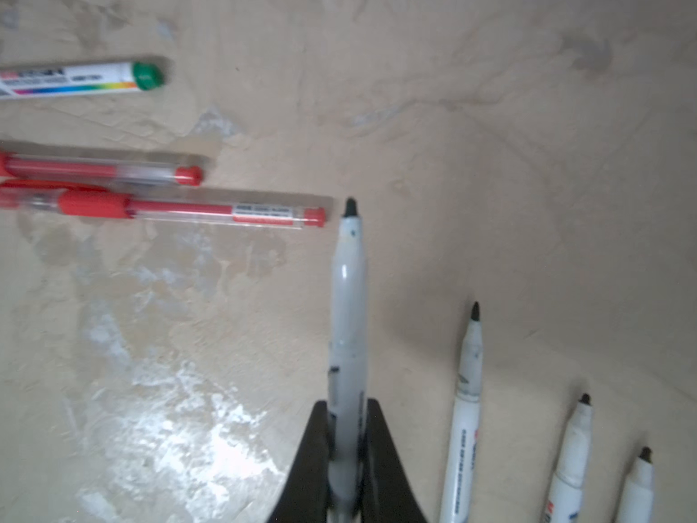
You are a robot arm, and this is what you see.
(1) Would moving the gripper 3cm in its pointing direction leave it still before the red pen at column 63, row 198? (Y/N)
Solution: Y
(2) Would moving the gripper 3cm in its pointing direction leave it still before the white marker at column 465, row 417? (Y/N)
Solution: N
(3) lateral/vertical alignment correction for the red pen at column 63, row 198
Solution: 11.8cm to the left / 4.7cm up
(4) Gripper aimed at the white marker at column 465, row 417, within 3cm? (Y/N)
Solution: N
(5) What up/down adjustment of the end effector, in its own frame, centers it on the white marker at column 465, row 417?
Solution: 2.4cm down
